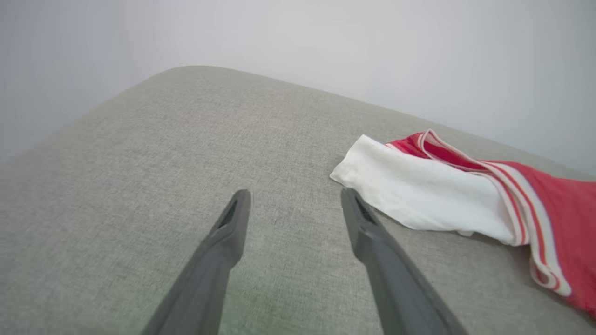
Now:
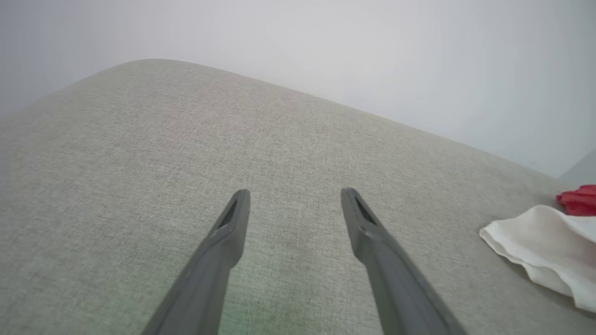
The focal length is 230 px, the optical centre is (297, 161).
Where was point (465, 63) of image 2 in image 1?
[500, 59]
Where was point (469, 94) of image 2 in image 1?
[505, 91]
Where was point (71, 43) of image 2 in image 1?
[114, 52]
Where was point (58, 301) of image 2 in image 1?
[140, 289]
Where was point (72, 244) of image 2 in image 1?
[146, 239]
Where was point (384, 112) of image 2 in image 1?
[414, 111]
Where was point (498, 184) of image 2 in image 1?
hidden
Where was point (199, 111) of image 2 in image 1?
[241, 116]
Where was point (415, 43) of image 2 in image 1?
[447, 40]
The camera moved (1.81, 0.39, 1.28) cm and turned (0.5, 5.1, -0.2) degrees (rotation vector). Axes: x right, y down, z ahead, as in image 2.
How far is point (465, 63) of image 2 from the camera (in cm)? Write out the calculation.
Same point in image 1: (500, 59)
Lens distortion: too large to triangulate
Depth ≈ 44.6 cm
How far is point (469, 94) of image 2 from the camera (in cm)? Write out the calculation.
Same point in image 1: (505, 91)
Lens distortion: too large to triangulate
Depth ≈ 48.1 cm
